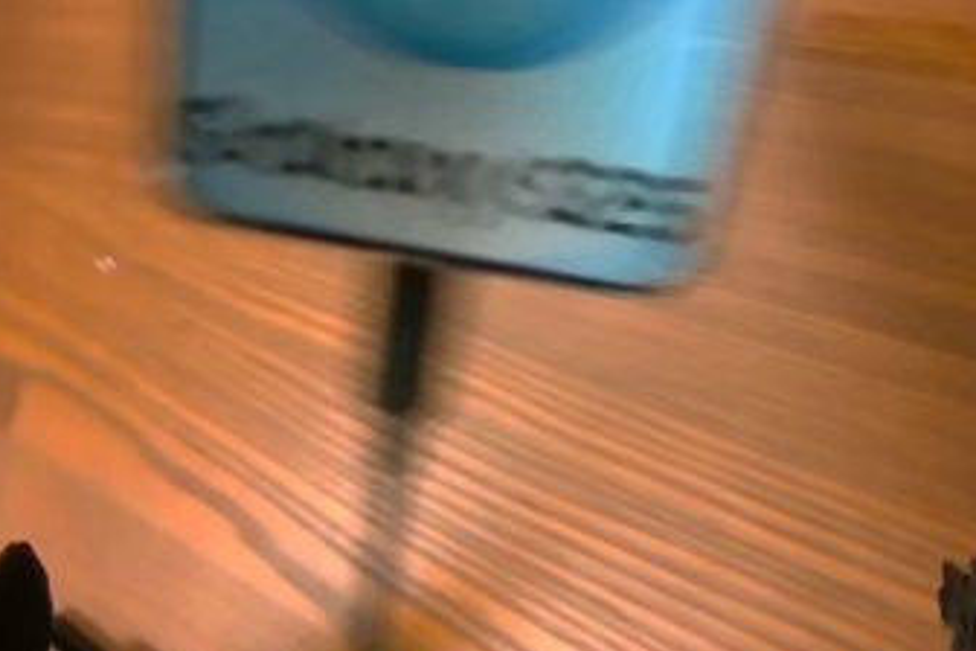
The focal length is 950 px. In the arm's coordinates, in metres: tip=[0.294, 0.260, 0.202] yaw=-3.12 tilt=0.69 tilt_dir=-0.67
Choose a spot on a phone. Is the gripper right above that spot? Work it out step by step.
Phone: pixel (474, 33)
Where the gripper would land: (896, 379)
Offset right in the picture: about -0.012 m
Offset up in the picture: about 0.061 m
Picture right, in the arm's axes = (cos(yaw), sin(yaw)) = (cos(-3.12), sin(-3.12)) = (-1.000, -0.022)
Picture up, in the arm's axes = (-sin(yaw), cos(yaw)) = (0.022, -1.000)
Move = offset right * picture right + offset up * picture up = -0.012 * (-1.000, -0.022) + 0.061 * (0.022, -1.000) = (0.013, -0.061) m
Goal = tip + move = (0.294, 0.260) + (0.013, -0.061) = (0.307, 0.199) m
Distance to move = sqrt(0.013^2 + (-0.061)^2) = 0.062 m
Lined up (within 0.02 m)? 0.062 >= 0.02, so no
